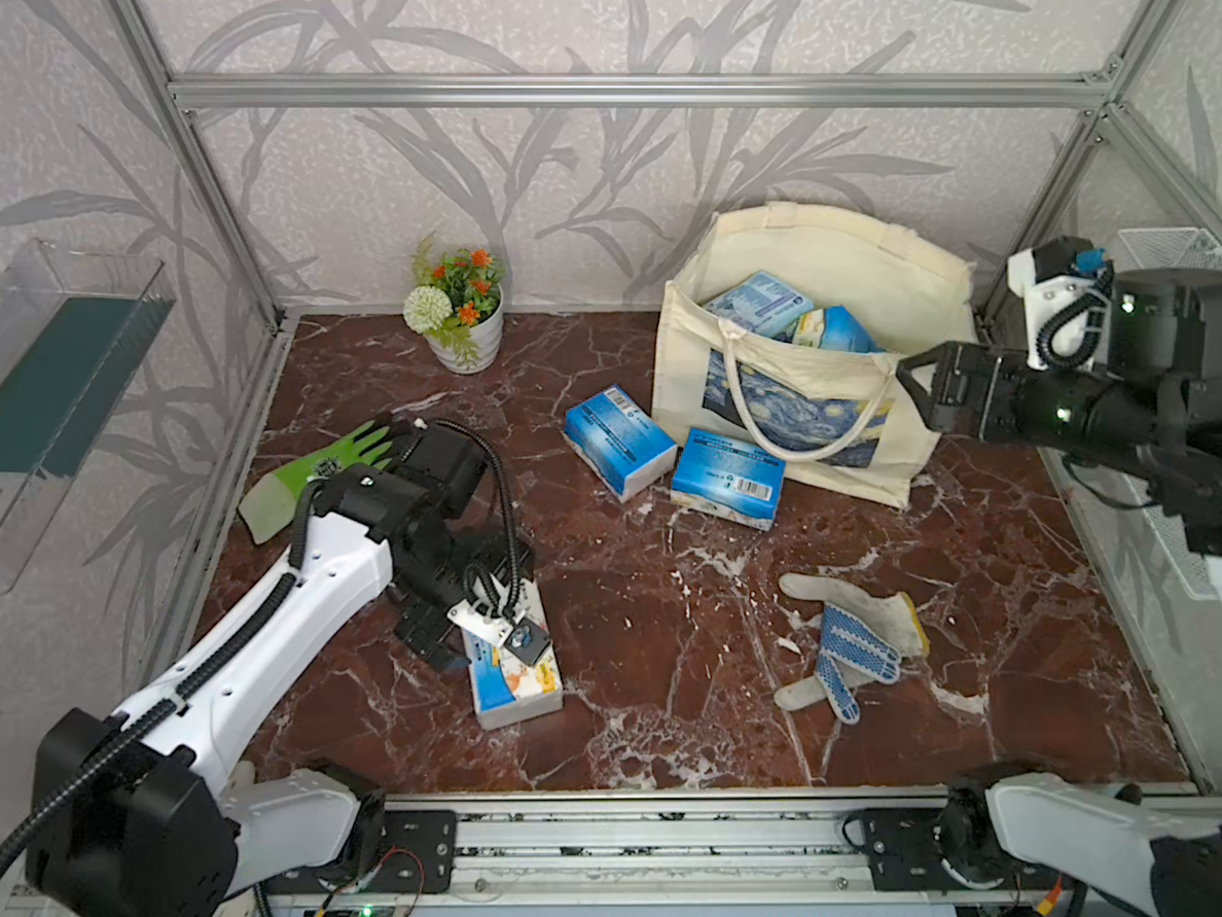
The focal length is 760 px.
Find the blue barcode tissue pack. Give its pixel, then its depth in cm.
(608, 431), 99.3 cm
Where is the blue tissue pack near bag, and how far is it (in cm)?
(735, 480), 94.6 cm
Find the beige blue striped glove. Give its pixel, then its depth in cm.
(860, 638), 86.0 cm
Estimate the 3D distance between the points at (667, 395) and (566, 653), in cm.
34.6
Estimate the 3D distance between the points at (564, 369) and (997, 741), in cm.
71.8
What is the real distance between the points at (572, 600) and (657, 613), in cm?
10.5
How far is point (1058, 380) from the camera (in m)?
0.51
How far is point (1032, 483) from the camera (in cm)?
103.1
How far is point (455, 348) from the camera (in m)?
1.03
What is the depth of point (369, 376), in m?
1.15
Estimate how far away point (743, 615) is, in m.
0.91
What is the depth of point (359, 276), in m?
1.22
